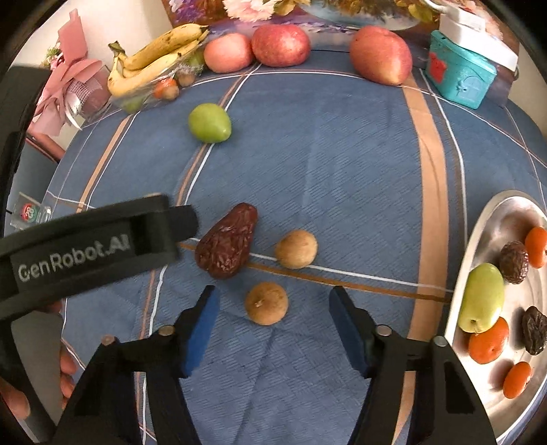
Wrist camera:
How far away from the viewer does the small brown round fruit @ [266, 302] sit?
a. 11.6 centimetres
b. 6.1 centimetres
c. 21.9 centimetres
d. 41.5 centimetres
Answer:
a. 11.6 centimetres
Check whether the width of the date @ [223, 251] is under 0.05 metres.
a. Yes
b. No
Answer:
a. Yes
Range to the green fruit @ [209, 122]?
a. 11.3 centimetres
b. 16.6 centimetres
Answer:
b. 16.6 centimetres
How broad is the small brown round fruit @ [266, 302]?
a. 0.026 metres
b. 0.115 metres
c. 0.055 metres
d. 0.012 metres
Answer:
a. 0.026 metres
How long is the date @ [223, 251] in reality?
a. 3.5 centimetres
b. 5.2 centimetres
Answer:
b. 5.2 centimetres
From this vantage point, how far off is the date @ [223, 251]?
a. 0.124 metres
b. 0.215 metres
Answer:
a. 0.124 metres
